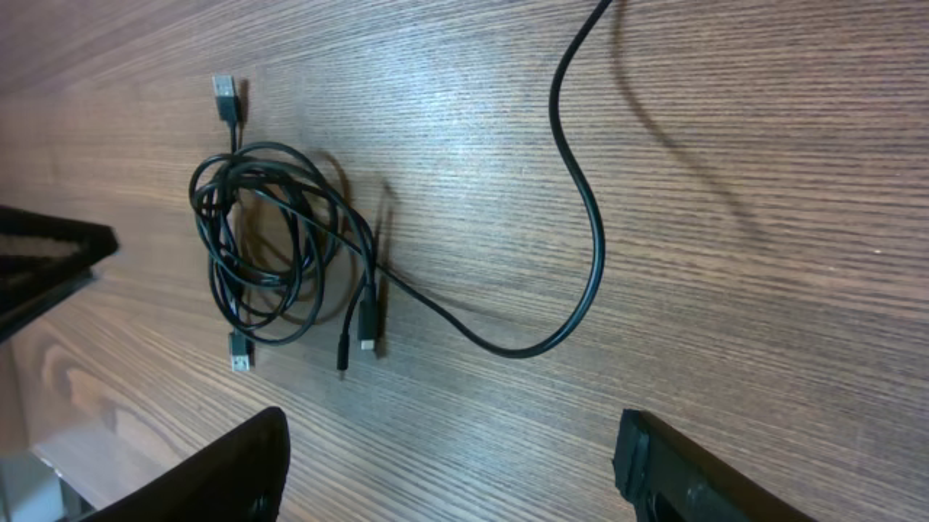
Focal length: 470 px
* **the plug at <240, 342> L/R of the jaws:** Left
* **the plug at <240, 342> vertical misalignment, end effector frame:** 12.8 cm down
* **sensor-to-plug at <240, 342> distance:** 34.5 cm
